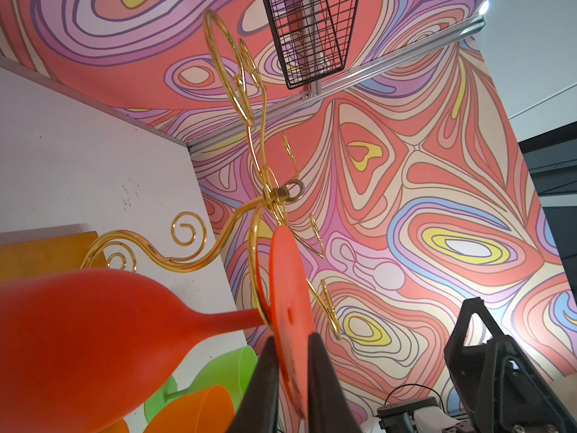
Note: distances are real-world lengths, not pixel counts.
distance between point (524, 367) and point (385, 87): 0.751 m
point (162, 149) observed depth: 0.641 m
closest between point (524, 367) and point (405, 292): point (524, 367)
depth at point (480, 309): 0.252 m
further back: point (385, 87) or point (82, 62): point (385, 87)
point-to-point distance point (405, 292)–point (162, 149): 0.800 m
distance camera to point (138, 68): 0.469 m
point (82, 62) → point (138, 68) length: 0.087 m
